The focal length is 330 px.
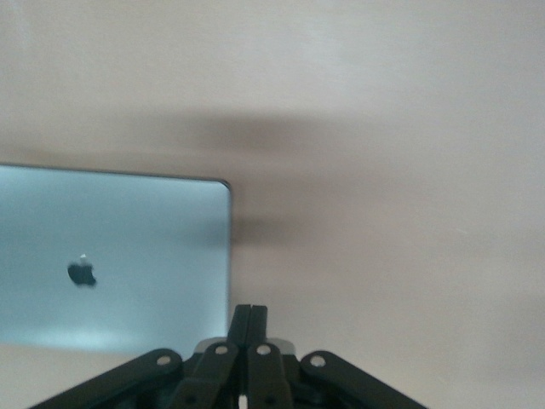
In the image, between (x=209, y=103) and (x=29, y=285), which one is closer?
(x=209, y=103)

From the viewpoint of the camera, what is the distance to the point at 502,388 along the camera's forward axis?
37.8 centimetres

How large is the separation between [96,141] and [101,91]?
4.6 centimetres

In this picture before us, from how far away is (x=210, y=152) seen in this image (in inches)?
11.88

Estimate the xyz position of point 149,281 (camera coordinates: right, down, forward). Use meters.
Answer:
(-0.129, 0.078, 0.339)

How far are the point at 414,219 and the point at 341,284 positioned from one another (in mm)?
97

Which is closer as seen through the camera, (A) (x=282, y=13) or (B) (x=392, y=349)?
(A) (x=282, y=13)

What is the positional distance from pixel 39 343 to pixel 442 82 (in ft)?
1.622

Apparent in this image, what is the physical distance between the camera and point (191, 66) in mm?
278

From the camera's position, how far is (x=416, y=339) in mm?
361

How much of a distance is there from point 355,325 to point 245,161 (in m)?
0.213

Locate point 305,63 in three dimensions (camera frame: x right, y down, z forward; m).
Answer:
(0.026, -0.119, 0.275)

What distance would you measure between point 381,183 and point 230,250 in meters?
0.159

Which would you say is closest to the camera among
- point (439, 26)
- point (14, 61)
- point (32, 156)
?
point (439, 26)

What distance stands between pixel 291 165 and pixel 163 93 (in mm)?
129

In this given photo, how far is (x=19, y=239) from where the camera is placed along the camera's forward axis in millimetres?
329

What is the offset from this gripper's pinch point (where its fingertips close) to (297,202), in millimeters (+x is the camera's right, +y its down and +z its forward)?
(33, -63, 150)

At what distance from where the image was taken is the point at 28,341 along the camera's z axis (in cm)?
37.1

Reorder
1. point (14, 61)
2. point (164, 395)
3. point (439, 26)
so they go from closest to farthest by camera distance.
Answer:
point (164, 395)
point (439, 26)
point (14, 61)

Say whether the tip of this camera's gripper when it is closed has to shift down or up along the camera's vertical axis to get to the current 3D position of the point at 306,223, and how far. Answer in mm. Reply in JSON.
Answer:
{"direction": "up", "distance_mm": 42}

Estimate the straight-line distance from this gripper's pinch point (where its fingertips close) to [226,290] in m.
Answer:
0.181

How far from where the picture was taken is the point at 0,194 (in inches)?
12.37

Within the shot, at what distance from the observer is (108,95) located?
288 mm

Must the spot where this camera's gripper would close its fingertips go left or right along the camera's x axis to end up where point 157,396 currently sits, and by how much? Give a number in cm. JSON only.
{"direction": "left", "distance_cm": 2.7}

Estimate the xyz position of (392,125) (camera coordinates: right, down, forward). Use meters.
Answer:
(0.104, -0.070, 0.288)

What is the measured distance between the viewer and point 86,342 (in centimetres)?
36.8

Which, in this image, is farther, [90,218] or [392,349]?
[392,349]
